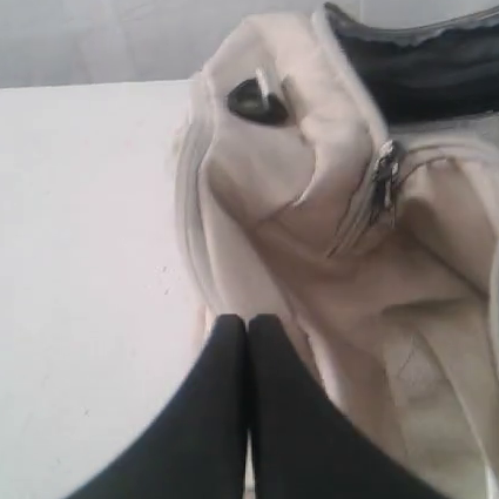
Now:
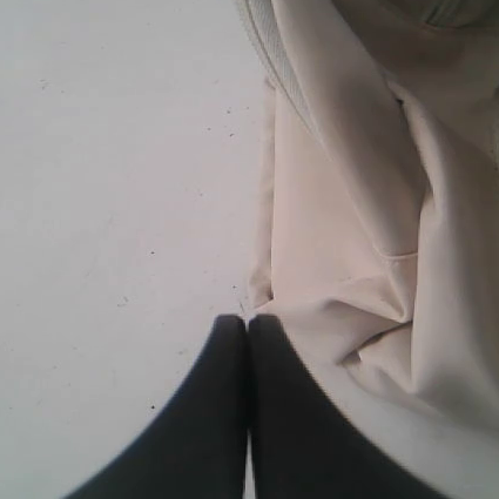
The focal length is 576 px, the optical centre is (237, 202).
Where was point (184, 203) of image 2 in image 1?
[119, 363]
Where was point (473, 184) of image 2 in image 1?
[365, 392]
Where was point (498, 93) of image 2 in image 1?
[385, 311]
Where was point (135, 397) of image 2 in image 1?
out of view
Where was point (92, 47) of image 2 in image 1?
[38, 189]
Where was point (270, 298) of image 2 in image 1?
hidden
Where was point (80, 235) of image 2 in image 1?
[16, 394]
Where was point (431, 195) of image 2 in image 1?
hidden
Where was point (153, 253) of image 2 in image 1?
[86, 416]
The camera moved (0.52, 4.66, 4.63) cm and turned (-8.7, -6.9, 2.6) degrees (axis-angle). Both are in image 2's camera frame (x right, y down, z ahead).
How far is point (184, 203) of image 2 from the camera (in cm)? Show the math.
Match in image 1: (119, 363)
Lens distortion: small
Corrected for the turn = (119, 363) rotated by (8.7, 6.9, -2.6) degrees = (198, 273)
Shift in y = 273 - 203 = 70 px
Pixels from centre = 273 - 202 = 71 px
Depth = (focal length * move down - pixels from centre * move ahead) / shift = (576 * 4.66 - 71 * 4.63) / 70 = (2684.16 - 328.73) / 70 = 2355.43 / 70 = 33.6 cm
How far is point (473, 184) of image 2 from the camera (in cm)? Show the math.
Match in image 1: (365, 392)
Lens distortion: small
Corrected for the turn = (365, 392) rotated by (8.7, 6.9, -2.6) degrees = (441, 296)
Shift in y = 296 - 184 = 112 px
Pixels from centre = 296 - 202 = 94 px
Depth = (focal length * move down - pixels from centre * move ahead) / shift = (576 * 4.66 - 94 * 4.63) / 112 = (2684.16 - 435.22) / 112 = 2248.94 / 112 = 20.1 cm
